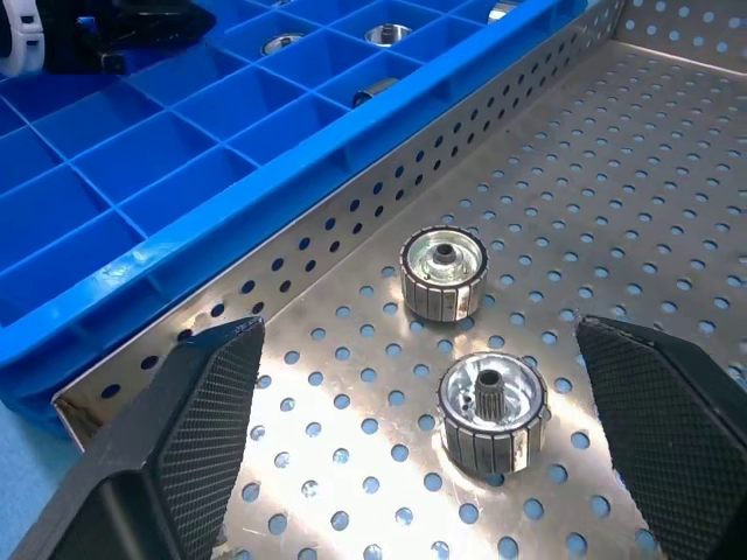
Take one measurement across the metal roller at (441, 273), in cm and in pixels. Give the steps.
Real size ≈ 3.8 cm
Opposite edges: (402, 273), (486, 273)
Size in the image = 486 − 402 = 84 px
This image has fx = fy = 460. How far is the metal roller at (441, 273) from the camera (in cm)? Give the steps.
Distance from the camera = focal length × real size ÷ size in the image = 460 × 3.8 ÷ 84 = 20.8 cm
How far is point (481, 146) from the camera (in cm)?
31.4
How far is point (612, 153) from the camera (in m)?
0.30
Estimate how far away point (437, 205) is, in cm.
28.4
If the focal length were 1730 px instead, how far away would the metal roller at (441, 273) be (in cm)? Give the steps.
Distance from the camera = focal length × real size ÷ size in the image = 1730 × 3.8 ÷ 84 = 78.3 cm
